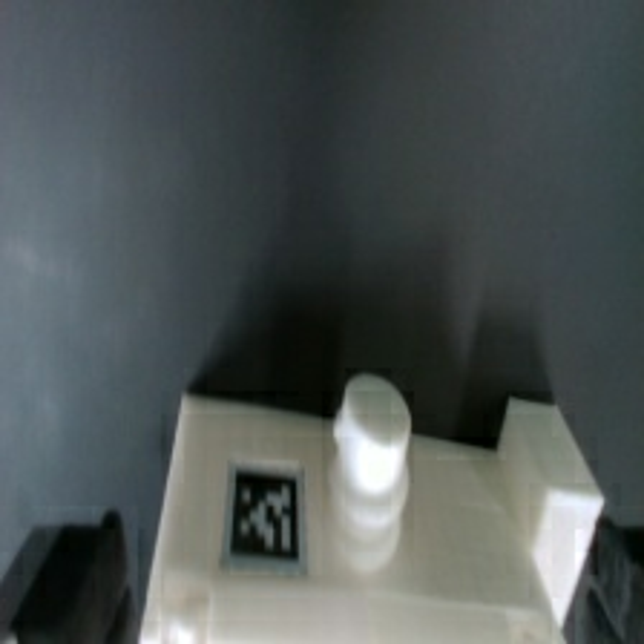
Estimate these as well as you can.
range to the point at column 317, row 242 (cm): 15.0
further back: the point at column 464, row 449 or the point at column 15, row 41: point at column 464, row 449
closest to lens, the point at column 116, row 145 or the point at column 306, row 438: point at column 116, row 145
